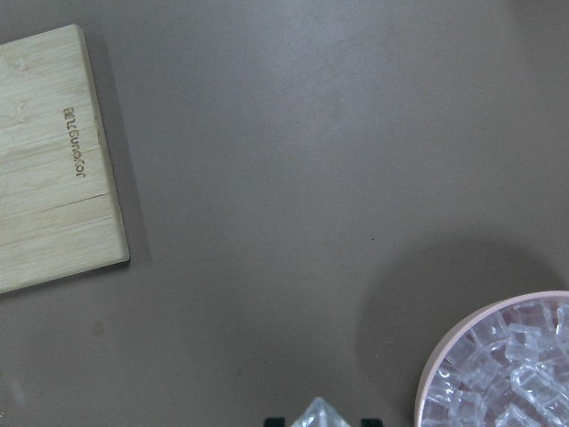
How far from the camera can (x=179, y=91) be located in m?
0.421

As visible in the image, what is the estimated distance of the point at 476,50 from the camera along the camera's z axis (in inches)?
15.92

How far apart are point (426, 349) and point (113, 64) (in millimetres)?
409

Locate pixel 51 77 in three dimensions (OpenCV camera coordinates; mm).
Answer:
(-227, -133, 413)

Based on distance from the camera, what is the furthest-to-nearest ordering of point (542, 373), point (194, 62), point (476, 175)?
point (194, 62)
point (476, 175)
point (542, 373)

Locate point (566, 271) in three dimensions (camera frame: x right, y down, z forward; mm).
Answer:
(254, 52, 379)

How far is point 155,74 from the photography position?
424 mm

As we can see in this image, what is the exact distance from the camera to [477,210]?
0.390 meters

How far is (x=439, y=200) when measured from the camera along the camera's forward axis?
39.3cm

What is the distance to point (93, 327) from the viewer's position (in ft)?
1.319

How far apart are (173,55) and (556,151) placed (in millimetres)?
379

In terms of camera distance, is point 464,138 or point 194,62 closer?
point 464,138

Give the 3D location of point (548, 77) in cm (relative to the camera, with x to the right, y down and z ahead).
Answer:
(25.0, -12.9, 39.7)

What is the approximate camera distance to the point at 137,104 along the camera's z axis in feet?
1.385

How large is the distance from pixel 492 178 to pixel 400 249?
10.8cm

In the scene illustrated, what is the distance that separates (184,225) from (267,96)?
14.9 centimetres

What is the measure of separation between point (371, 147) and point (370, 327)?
16.7 cm

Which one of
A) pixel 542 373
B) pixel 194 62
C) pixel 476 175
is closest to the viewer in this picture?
pixel 542 373

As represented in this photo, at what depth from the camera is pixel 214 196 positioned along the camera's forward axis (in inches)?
16.04

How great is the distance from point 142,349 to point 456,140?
0.354 m

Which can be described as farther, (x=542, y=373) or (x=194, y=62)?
(x=194, y=62)

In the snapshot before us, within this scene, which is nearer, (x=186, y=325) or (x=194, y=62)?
(x=186, y=325)

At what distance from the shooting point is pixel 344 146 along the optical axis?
404 millimetres
